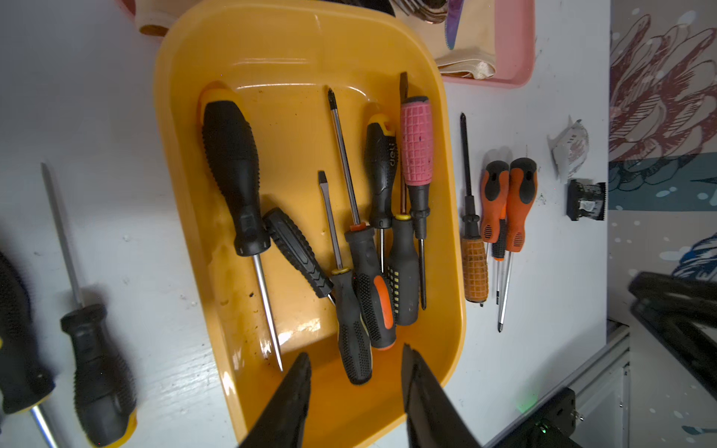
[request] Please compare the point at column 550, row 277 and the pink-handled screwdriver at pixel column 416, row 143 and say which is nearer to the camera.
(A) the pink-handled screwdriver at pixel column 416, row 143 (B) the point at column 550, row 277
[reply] A
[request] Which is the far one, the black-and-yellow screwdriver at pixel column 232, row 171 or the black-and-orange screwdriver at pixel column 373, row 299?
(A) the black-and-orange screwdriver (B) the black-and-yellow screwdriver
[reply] A
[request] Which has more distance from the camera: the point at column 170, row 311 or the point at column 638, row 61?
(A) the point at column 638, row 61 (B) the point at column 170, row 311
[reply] A
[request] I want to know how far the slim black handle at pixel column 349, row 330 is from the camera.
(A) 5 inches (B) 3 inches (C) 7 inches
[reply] C
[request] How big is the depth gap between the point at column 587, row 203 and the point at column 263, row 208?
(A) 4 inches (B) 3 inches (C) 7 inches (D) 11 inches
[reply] C
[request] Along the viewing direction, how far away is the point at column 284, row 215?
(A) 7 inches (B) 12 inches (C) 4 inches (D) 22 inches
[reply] A
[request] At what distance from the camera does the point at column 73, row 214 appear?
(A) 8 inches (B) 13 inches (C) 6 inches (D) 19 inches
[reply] C
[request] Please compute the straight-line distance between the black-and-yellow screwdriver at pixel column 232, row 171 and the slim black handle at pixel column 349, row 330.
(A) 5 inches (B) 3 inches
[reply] A
